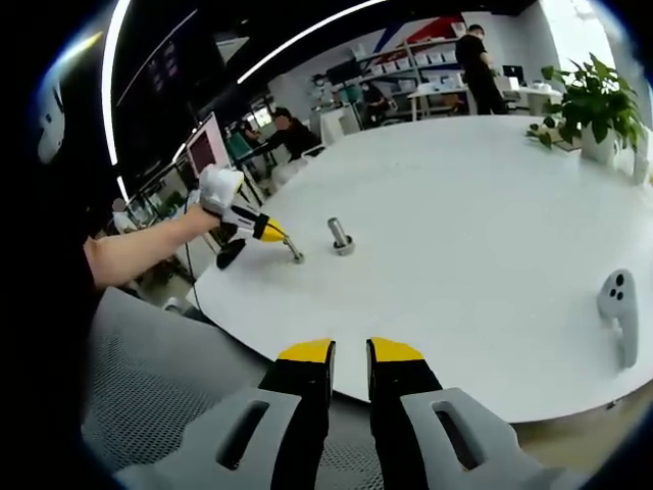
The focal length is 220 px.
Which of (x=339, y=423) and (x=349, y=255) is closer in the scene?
(x=339, y=423)

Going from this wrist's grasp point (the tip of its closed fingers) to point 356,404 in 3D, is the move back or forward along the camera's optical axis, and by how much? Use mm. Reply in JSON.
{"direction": "forward", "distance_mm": 59}

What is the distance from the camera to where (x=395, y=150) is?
70.1 cm

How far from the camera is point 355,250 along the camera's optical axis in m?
0.38

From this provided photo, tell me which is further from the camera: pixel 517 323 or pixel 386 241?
pixel 386 241

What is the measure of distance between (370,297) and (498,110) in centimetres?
298.0

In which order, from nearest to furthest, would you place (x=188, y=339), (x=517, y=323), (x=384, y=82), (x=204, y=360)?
(x=517, y=323) → (x=204, y=360) → (x=188, y=339) → (x=384, y=82)

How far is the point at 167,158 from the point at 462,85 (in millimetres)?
6139

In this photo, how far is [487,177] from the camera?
39.3 centimetres

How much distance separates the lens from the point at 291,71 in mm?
4204

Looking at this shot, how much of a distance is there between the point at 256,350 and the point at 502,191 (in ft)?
1.77

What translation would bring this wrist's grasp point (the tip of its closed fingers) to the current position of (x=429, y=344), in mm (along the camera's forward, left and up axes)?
(81, -89, -58)

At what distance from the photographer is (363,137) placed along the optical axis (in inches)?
40.75

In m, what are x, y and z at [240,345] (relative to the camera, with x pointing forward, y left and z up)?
(0.323, 0.178, -0.181)

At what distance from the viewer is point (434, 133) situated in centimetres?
73.3

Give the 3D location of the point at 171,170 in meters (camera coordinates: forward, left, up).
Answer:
(3.701, 3.969, 1.723)

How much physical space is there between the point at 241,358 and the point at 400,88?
6.13 meters

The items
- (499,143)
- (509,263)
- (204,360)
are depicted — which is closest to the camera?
(509,263)

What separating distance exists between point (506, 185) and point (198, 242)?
2377mm

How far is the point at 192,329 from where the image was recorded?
0.32m

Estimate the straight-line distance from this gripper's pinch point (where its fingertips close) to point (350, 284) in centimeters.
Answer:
19.8

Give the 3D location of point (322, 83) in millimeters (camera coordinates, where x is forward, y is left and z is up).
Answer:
(4098, 414, 3858)

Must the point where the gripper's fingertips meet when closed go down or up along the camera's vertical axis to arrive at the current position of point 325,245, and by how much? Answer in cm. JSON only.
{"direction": "up", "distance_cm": 5.2}

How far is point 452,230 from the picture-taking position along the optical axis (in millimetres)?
324

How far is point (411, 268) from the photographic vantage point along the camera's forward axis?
0.30 m

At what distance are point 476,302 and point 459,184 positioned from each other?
0.975ft

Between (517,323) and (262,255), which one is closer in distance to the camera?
(517,323)
